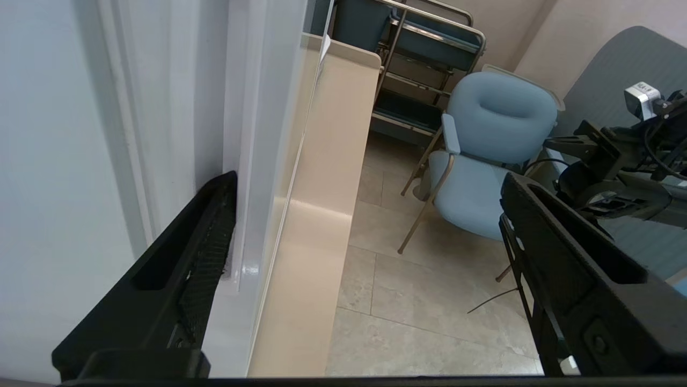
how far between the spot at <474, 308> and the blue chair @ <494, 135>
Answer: 0.82 m.
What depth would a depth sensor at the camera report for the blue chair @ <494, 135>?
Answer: 1.64 m.
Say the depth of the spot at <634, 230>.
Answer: 1.40 m.
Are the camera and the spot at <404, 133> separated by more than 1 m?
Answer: Yes.
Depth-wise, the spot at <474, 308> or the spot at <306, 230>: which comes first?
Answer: The spot at <306, 230>.
